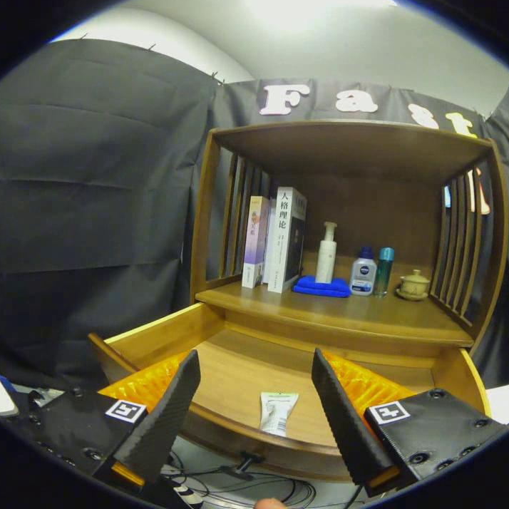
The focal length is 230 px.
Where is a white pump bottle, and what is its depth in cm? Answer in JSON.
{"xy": [328, 246], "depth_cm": 57.5}
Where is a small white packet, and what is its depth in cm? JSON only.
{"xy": [277, 403], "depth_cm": 28.0}
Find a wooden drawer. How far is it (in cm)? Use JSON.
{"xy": [255, 349], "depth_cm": 45.9}
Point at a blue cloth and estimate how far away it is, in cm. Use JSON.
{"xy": [334, 289], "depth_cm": 52.5}
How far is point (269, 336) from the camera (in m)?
0.495
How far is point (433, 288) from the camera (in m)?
0.524
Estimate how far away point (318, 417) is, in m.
0.257
